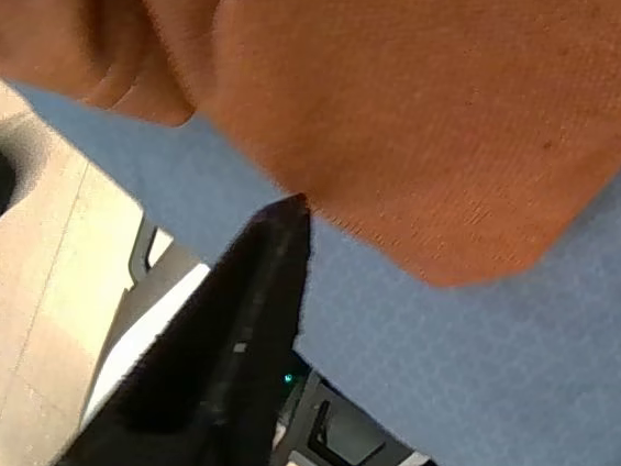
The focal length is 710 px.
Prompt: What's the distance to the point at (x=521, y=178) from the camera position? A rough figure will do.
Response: The point at (x=521, y=178) sits about 14 centimeters away.

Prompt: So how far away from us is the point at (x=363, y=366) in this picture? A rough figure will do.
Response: It's 22 centimeters away.

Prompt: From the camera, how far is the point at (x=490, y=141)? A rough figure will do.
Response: Somewhere near 14 centimeters.

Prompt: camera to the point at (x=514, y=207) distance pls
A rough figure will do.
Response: The point at (x=514, y=207) sits about 15 centimeters away.

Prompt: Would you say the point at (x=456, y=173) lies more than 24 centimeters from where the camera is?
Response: Nope

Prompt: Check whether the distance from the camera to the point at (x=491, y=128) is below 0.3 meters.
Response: Yep

